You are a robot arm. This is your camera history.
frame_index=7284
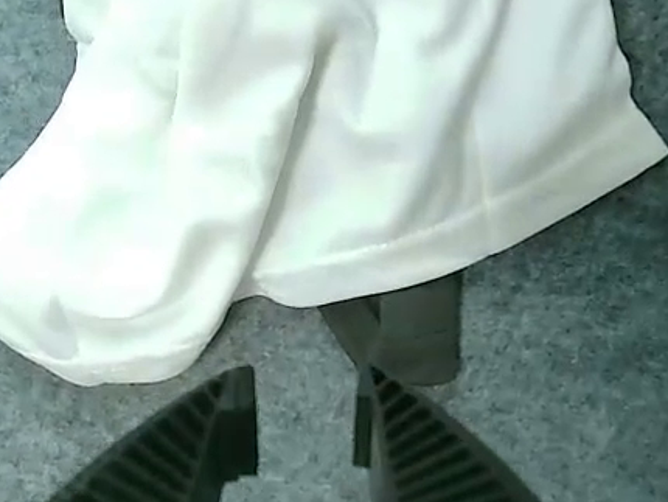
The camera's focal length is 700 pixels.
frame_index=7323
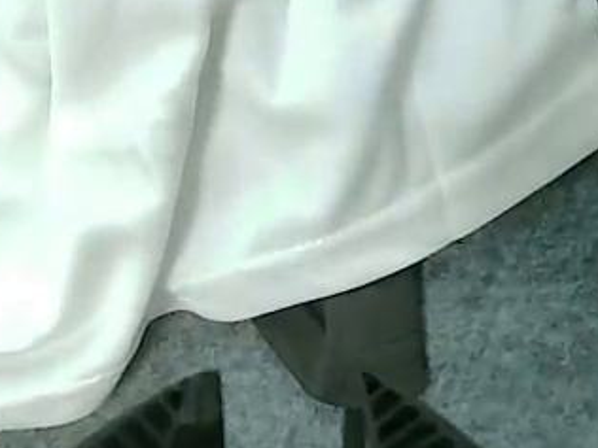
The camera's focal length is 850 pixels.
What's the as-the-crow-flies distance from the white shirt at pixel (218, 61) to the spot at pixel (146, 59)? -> About 1.8 cm.
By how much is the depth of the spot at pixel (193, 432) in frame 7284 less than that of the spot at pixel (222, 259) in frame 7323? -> 12.3 cm.
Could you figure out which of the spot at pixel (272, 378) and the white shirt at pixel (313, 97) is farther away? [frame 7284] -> The spot at pixel (272, 378).
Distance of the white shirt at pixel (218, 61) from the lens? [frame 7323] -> About 20.8 cm.
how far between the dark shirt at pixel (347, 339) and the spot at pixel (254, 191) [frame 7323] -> About 5.0 cm.
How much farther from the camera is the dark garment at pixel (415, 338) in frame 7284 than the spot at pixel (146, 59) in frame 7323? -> 3.7 cm.
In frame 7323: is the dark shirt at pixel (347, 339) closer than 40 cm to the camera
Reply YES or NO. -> YES.
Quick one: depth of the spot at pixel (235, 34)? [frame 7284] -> About 19.3 cm.
